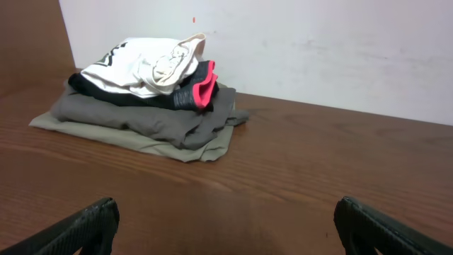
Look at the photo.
Which direction should the gripper move sideways to give the grey-olive garment @ (187,128) a wide berth?
[A] left
[B] right

[B] right

To line up with the gripper, should the black fabric @ (177,101) travel right or left across the picture?
[A] right
[B] left

[A] right

